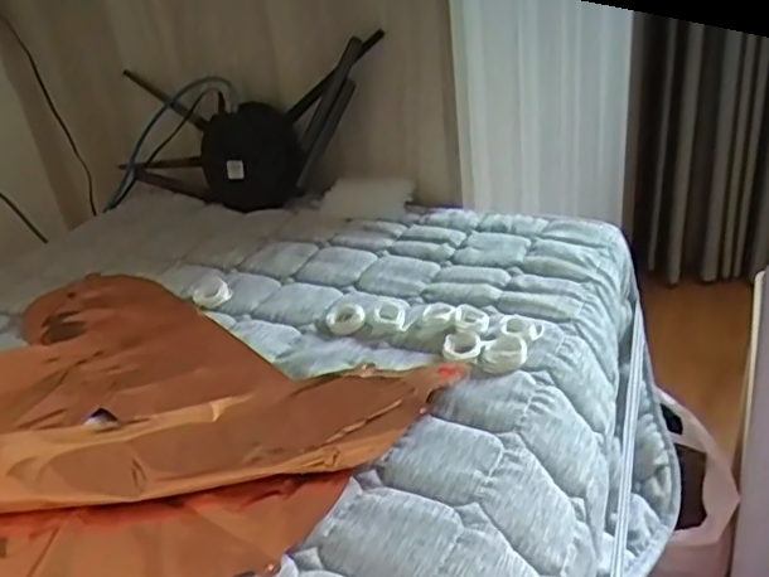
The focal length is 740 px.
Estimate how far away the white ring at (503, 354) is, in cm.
52.3
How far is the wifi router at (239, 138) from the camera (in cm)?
79.1
